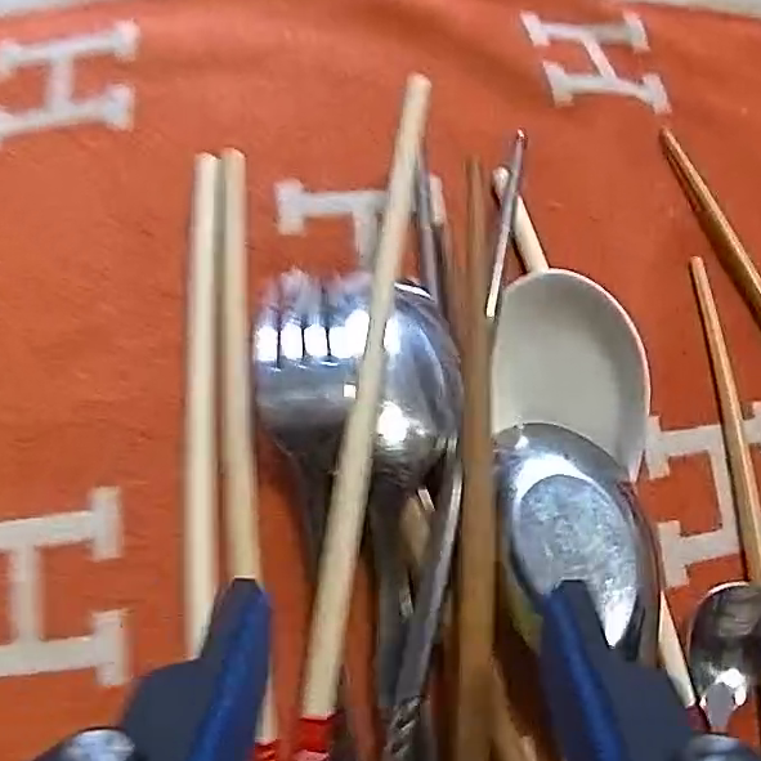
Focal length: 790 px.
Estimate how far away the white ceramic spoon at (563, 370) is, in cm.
18.3
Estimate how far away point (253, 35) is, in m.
0.23
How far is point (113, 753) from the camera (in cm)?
7.6
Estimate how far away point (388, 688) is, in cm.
16.1
